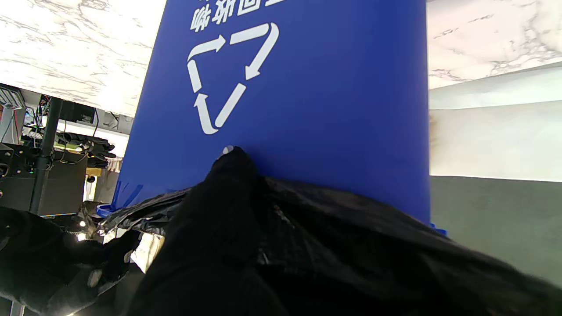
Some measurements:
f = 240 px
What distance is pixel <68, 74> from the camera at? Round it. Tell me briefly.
Looking through the camera, pixel <68, 74> is about 55 cm away.
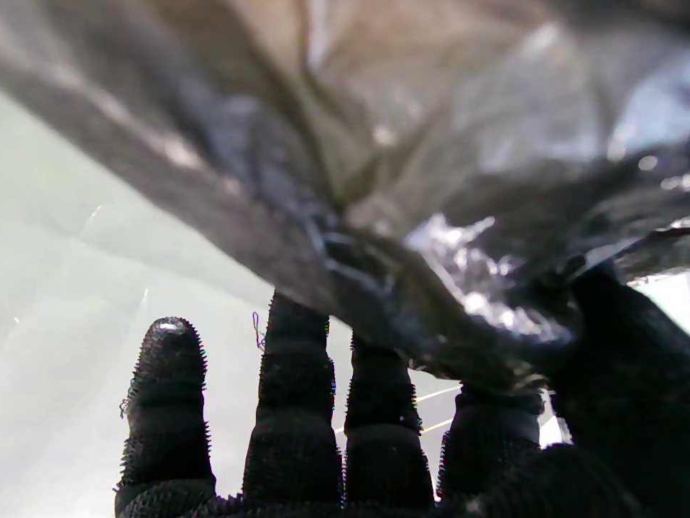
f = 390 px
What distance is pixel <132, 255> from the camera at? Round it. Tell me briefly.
Looking through the camera, pixel <132, 255> is about 37 cm away.
